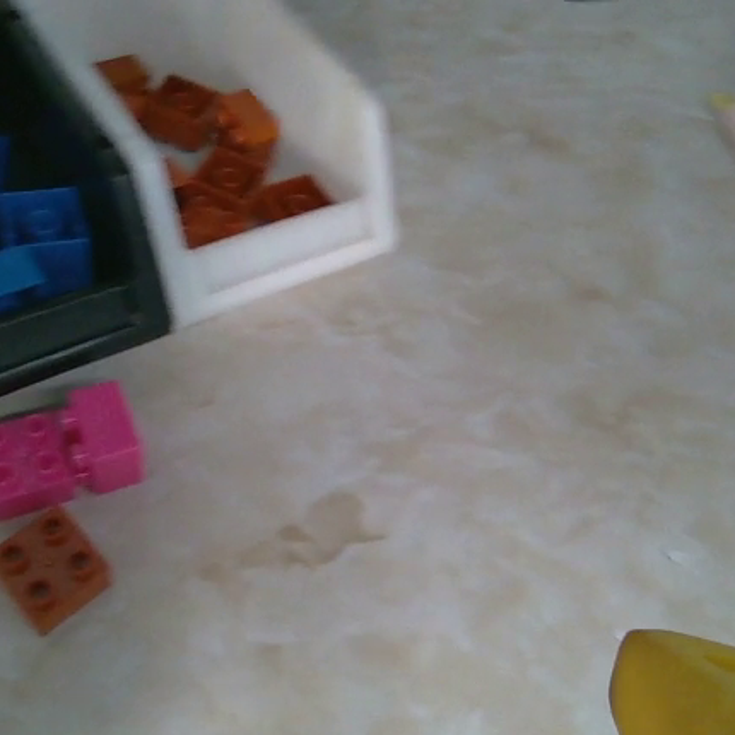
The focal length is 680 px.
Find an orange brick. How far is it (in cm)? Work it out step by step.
Position in the image: (48, 566)
Opposite edges: (11, 598), (89, 539)
Span in the image = sqrt((89 - 11)^2 + (598 - 539)^2) = 98 px
Physical span: about 3.2 cm
Distance = focal length * physical span / span in the image = 680 * 3.2 / 98 = 22.2 cm
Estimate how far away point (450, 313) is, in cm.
35.0
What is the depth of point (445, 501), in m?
0.293
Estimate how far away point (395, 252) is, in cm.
36.7
